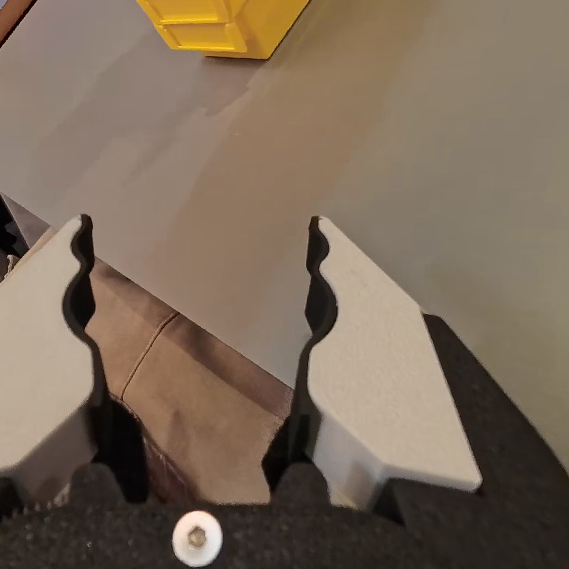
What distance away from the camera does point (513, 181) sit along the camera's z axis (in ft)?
0.70

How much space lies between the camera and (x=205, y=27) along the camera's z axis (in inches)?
11.61

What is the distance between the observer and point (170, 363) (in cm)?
26.0

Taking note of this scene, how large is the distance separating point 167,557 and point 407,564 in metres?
0.03

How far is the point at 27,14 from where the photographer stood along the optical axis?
2.147ft

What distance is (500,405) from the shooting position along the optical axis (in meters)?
0.08

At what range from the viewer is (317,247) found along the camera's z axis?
0.418 ft

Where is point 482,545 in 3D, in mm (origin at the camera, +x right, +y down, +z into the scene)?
(24, 33, 61)

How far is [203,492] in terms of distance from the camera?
22.8cm

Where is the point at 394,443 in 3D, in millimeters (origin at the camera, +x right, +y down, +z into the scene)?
(16, 25, 71)

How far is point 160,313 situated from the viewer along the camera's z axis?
27.4 centimetres

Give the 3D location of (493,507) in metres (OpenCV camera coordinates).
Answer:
(0.027, 0.030, 0.066)

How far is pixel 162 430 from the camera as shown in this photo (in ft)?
0.82
